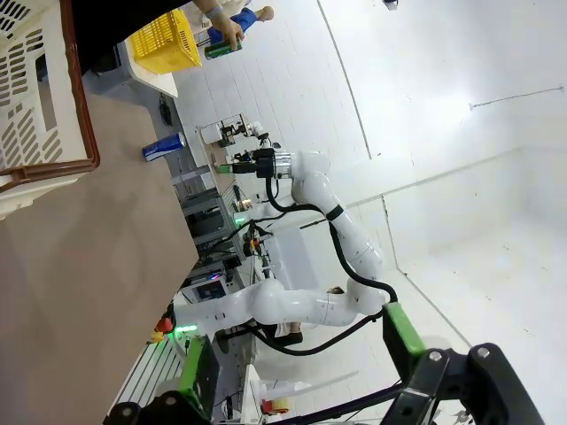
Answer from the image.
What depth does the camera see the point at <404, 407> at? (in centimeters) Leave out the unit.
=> 7.8
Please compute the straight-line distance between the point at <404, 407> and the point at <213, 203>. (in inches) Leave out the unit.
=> 94.0
